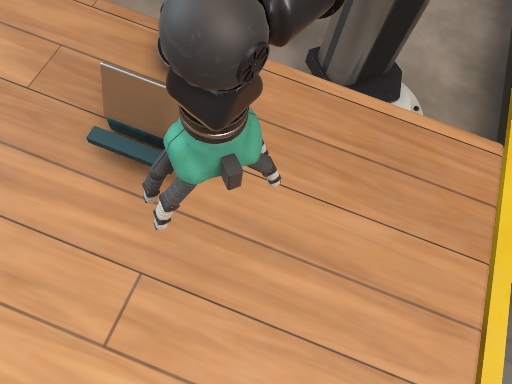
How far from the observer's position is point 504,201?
1.407 m

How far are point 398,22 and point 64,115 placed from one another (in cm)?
112.6

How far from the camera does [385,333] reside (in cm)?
60.1

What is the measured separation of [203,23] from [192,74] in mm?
34

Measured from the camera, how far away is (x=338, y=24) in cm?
140.7

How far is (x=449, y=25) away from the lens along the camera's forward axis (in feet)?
6.571

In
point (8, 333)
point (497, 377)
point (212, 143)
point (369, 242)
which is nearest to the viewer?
point (212, 143)

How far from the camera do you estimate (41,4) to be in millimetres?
793

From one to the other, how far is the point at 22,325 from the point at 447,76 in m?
1.918

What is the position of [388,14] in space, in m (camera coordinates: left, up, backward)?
(-0.422, 0.565, -1.285)

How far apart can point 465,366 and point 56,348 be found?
582 mm

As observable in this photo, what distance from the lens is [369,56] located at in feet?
4.802

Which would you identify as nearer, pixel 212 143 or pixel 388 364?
pixel 212 143

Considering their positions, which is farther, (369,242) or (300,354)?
(369,242)

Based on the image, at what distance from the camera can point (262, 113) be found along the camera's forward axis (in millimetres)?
739

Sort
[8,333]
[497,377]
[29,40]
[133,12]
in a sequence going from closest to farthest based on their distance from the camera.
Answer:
[8,333], [29,40], [133,12], [497,377]

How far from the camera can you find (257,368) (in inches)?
22.22

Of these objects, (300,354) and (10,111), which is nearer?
(300,354)

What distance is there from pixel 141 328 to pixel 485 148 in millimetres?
678

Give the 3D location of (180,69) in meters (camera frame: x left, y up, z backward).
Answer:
(0.049, 0.079, -0.260)

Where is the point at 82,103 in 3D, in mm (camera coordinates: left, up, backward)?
(305, 156, -711)

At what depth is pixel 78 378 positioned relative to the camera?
0.538m

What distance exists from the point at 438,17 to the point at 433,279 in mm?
1820
